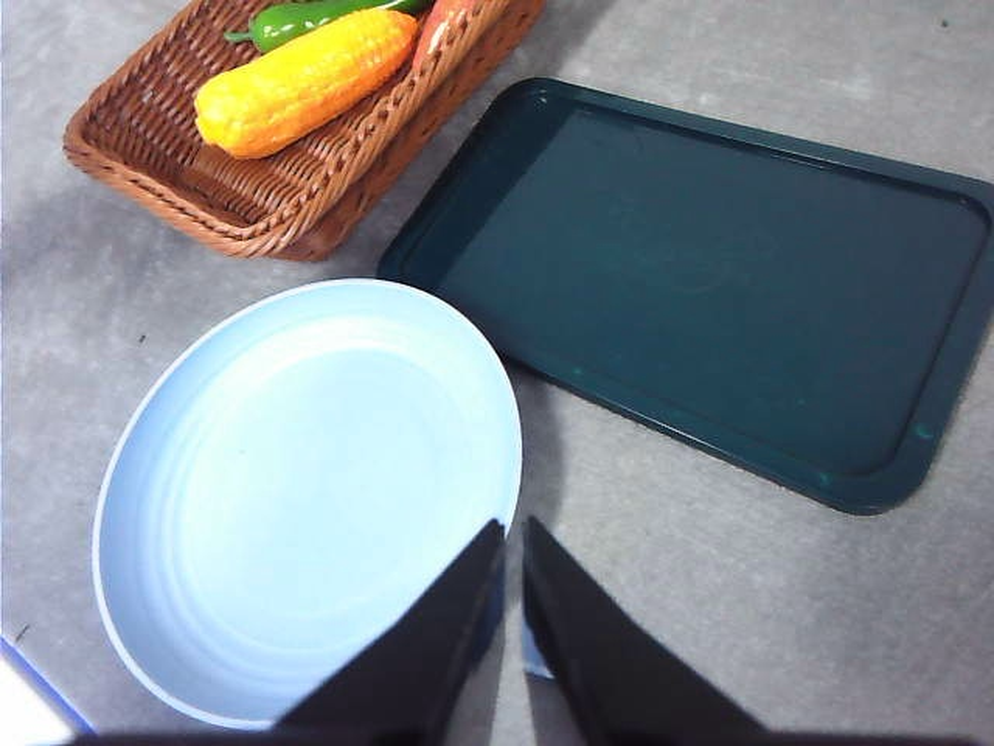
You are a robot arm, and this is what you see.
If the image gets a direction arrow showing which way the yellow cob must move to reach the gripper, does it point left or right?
right

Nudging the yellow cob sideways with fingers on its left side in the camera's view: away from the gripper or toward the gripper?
toward the gripper

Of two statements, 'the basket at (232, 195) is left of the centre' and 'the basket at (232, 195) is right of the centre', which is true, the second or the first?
the first

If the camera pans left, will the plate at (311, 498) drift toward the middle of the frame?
yes

